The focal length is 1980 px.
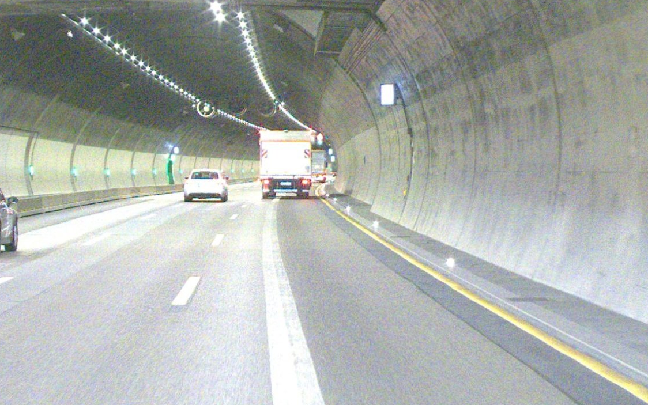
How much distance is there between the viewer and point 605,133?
75.6 ft

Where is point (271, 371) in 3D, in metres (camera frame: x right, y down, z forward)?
(-0.41, 1.29, 15.17)

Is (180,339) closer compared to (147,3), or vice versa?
(180,339)

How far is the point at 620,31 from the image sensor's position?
2101 cm

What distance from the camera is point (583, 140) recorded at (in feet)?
81.0

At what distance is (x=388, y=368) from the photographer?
50.6ft

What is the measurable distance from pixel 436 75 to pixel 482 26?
1146 cm

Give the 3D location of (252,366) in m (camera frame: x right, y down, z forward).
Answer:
(-0.56, 1.28, 15.52)

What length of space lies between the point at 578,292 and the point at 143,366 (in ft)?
28.0

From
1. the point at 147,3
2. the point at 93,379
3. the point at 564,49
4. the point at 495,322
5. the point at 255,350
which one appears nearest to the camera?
the point at 93,379

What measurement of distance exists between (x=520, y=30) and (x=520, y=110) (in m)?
2.52

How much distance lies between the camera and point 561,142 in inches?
1049

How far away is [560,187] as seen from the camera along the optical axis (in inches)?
1041

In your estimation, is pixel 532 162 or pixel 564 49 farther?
pixel 532 162

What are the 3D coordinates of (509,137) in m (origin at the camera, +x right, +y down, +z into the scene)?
(3.07, -1.08, 32.73)

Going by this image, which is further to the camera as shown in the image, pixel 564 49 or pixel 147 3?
pixel 147 3

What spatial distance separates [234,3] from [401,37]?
4.98 meters

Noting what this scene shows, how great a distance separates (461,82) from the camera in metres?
38.5

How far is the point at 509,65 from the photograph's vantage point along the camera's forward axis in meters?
30.9

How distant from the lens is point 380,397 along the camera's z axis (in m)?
13.7

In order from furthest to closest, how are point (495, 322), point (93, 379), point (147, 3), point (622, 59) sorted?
1. point (147, 3)
2. point (622, 59)
3. point (495, 322)
4. point (93, 379)

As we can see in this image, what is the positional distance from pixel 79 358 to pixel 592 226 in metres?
8.99

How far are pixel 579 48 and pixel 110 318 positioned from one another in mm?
7105
